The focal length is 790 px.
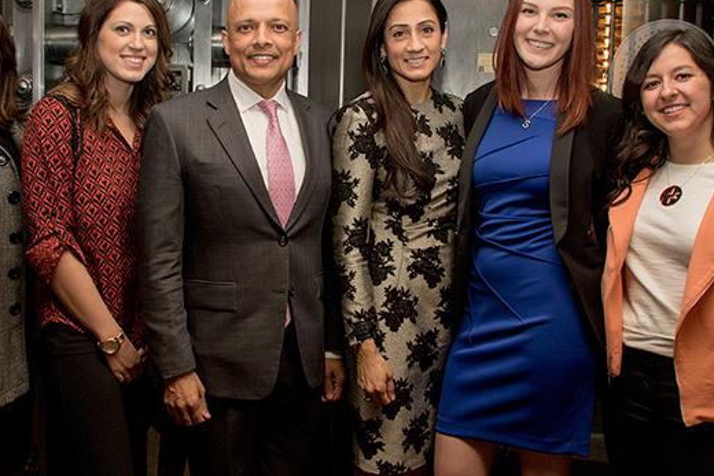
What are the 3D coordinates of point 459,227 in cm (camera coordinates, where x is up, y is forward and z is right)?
(3, 182, 24)

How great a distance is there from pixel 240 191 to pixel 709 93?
974 millimetres

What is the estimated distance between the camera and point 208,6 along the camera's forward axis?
2226 mm

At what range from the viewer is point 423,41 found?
1.83 m

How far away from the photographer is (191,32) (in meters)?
2.27

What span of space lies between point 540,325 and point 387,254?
379 mm

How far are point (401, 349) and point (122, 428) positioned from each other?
0.65m

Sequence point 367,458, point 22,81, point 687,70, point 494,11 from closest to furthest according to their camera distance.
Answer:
point 687,70, point 367,458, point 22,81, point 494,11

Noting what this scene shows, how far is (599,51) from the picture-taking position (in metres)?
3.26

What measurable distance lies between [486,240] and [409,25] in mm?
530

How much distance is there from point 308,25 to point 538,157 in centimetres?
82

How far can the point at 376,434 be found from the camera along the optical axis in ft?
6.21

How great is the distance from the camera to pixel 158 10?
1826mm

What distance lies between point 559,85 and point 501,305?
527 mm

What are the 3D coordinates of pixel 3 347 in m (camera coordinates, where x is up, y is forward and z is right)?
(-0.25, 1.77, -0.79)

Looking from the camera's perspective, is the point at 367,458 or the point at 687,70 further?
the point at 367,458

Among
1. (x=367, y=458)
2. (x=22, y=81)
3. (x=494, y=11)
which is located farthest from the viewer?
(x=494, y=11)

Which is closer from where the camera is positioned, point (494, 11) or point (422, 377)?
point (422, 377)

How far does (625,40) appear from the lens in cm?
323

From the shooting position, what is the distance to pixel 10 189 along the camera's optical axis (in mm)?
1754

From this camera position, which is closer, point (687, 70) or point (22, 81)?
point (687, 70)

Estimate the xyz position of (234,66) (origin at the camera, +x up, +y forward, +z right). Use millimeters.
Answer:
(382, 1741, -274)

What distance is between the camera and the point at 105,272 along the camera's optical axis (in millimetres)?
1720
